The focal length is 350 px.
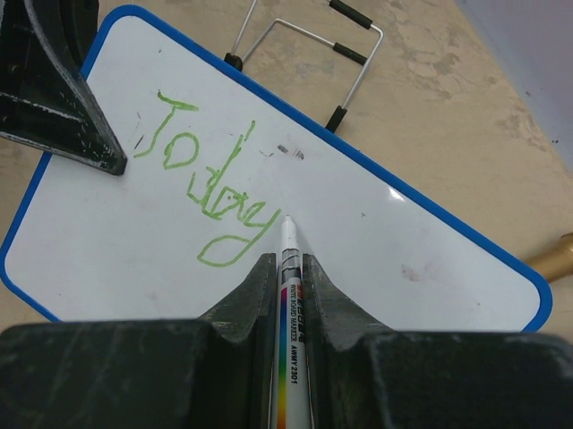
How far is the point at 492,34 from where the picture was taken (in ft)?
1.74

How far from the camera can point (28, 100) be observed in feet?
0.66

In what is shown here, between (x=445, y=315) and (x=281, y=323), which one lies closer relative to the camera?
(x=281, y=323)

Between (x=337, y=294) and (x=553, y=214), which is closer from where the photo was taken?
(x=337, y=294)

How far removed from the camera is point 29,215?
0.23 m

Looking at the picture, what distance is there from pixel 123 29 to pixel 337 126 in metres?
0.27

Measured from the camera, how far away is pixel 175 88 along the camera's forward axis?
208 mm

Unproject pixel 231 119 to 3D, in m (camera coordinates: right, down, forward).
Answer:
(-0.036, -0.059, 0.205)

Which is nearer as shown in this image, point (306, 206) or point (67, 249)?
point (306, 206)

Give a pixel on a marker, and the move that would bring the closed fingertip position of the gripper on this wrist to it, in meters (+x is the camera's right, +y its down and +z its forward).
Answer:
(290, 268), offset (0.000, 0.001, -0.008)

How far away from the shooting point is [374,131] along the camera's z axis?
0.46 meters

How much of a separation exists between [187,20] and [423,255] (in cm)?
47.3

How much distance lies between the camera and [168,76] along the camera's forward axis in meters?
0.21

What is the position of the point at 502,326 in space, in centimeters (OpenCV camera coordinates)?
(11.7, 6.0, 19.5)

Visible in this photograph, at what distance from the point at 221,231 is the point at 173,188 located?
40 mm

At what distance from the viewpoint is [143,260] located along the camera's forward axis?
0.23 meters

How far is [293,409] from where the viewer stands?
89 millimetres

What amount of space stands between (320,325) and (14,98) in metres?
0.23
